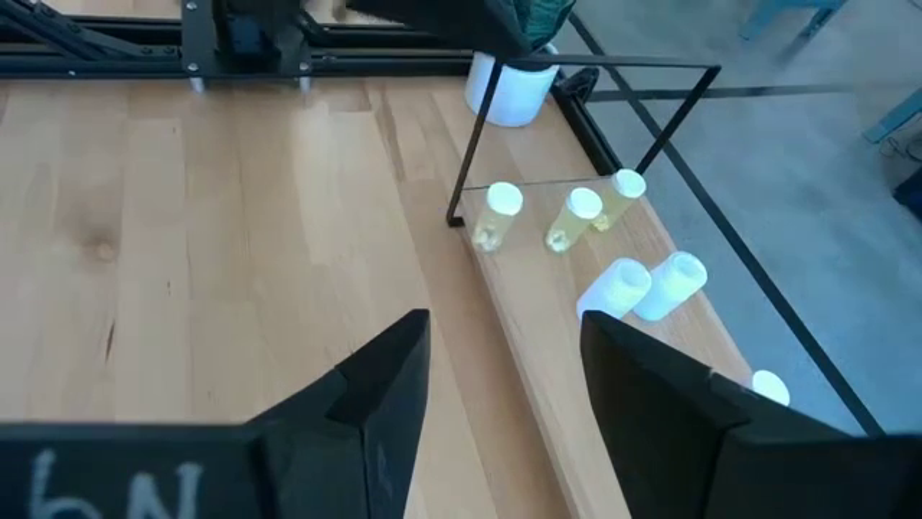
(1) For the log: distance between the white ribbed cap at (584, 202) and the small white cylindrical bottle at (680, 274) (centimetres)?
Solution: 8.9 centimetres
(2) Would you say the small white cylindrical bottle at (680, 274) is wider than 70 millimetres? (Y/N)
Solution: N
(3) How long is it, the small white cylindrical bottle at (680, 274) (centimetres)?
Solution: 6.6 centimetres
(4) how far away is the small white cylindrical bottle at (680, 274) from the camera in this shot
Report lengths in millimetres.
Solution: 347 millimetres
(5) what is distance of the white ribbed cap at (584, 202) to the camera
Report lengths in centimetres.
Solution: 36.7 centimetres
